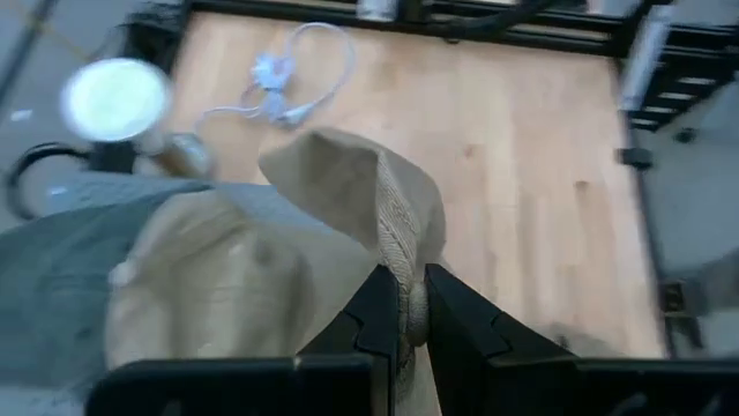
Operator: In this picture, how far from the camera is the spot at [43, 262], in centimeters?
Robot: 27.6 centimeters or so.
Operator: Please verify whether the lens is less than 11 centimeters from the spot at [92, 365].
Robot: No.
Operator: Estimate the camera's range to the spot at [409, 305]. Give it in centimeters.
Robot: Close to 9.3 centimeters.
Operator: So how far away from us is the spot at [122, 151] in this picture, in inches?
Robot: Somewhere near 19.9 inches.
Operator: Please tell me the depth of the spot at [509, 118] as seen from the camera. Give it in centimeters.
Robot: 59.3 centimeters.
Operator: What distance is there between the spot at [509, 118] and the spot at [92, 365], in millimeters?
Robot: Straight line: 589 millimeters.
